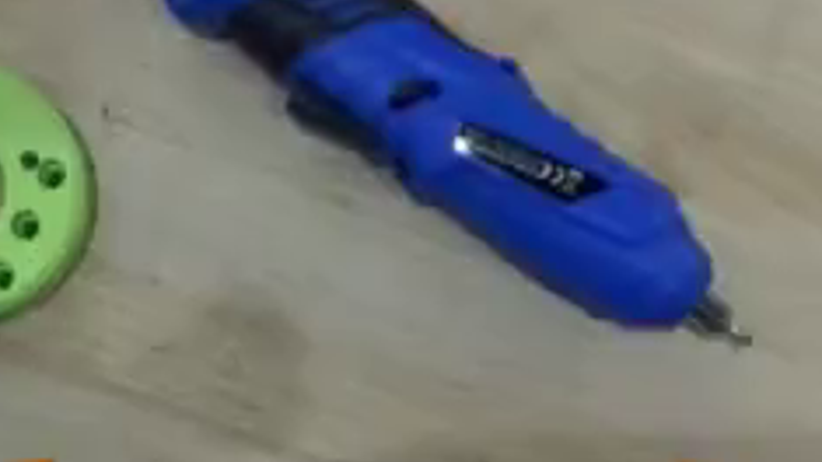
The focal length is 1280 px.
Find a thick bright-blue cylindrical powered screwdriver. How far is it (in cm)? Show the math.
Position in the image: (445, 120)
Endpoints: (425, 202), (515, 69)
Size in pixels = √((515 − 425)² + (202 − 69)²) = 161 px
True size ≈ 5.2 cm
Distance from the camera = focal length × true size ÷ size in pixels = 1280 × 5.2 ÷ 161 = 41.3 cm
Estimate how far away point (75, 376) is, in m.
0.442
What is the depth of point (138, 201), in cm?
44.4
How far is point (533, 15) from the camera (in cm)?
44.9
